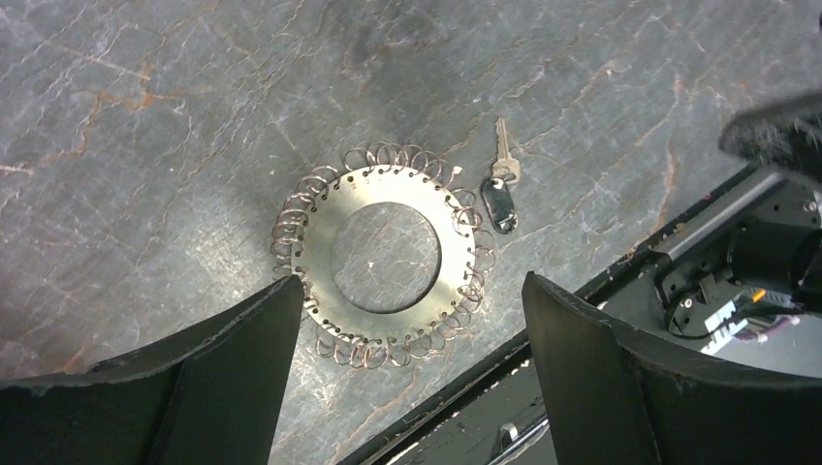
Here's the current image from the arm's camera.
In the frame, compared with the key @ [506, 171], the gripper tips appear lower.
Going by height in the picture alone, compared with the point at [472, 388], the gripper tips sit higher.
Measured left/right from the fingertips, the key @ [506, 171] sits 73 mm right.
